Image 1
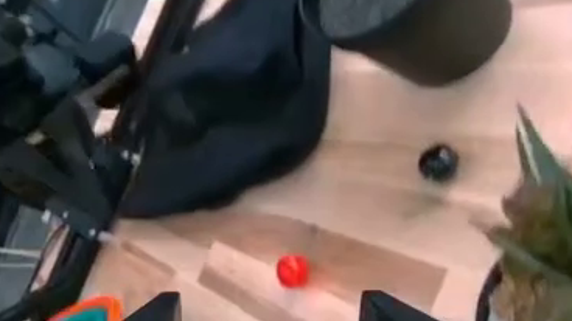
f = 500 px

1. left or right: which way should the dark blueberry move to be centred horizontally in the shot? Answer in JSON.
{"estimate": "left"}
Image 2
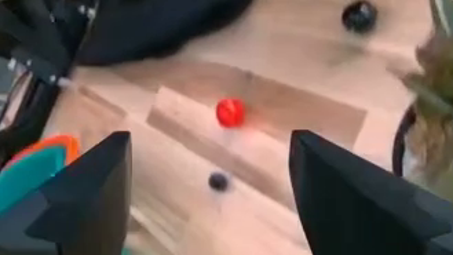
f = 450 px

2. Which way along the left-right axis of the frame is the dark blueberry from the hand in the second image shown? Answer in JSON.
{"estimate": "right"}
